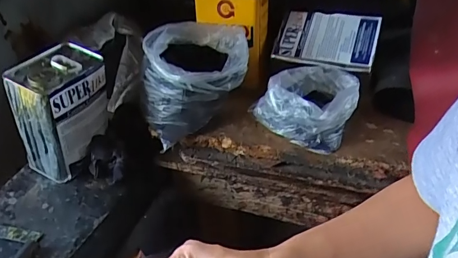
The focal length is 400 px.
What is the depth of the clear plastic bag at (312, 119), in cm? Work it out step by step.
Edge pixels: (267, 82), (349, 118)
True size ≈ 18.6 cm
Size in pixels = √((349 - 267)² + (118 - 82)²) = 90 px
Depth = focal length · true size / size in pixels = 400 · 18.6 / 90 = 82.7 cm
